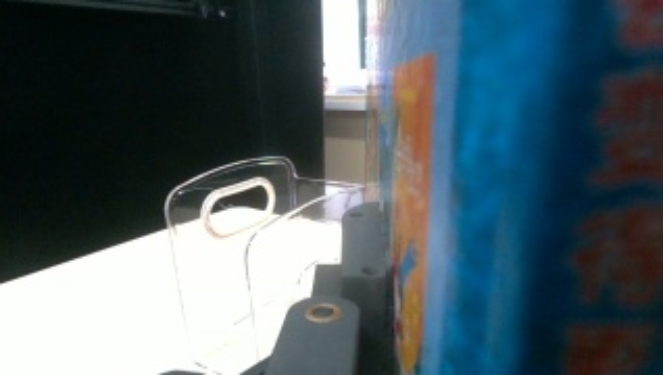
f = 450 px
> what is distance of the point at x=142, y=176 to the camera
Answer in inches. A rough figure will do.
Approximately 58 inches.
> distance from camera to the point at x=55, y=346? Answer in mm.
Approximately 401 millimeters.
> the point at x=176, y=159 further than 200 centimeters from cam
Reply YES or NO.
NO.
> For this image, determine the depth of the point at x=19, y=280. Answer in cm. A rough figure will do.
Approximately 53 centimeters.
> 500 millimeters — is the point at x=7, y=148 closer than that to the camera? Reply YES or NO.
NO.
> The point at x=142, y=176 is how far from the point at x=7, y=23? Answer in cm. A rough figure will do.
Approximately 51 centimeters.
